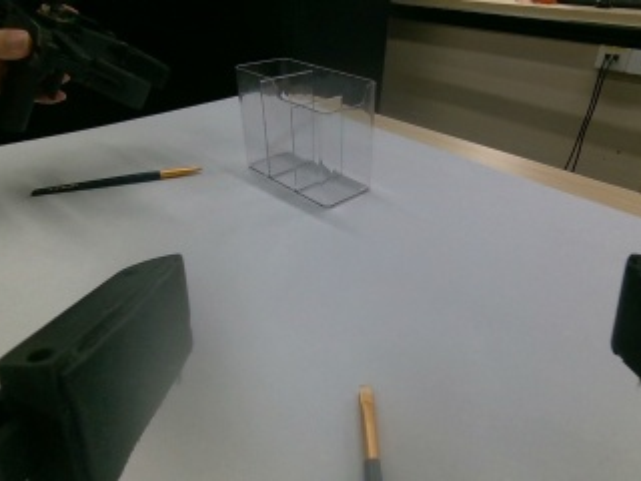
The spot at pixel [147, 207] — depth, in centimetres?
39.0
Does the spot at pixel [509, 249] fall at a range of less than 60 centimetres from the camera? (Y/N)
Y
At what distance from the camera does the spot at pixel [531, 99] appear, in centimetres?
139.2
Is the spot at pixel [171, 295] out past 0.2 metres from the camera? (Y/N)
N
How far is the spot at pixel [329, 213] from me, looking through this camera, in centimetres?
37.5
